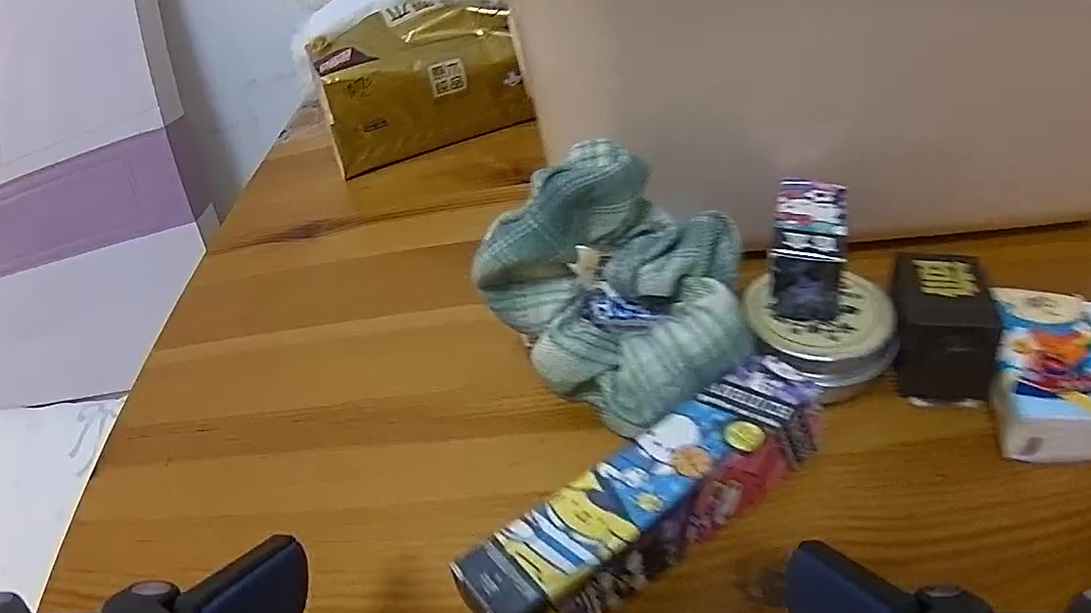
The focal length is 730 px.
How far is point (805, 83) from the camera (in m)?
0.227
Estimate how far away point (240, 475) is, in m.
0.240
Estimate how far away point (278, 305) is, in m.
0.316
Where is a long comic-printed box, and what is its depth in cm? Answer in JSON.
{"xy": [638, 515], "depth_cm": 18.0}
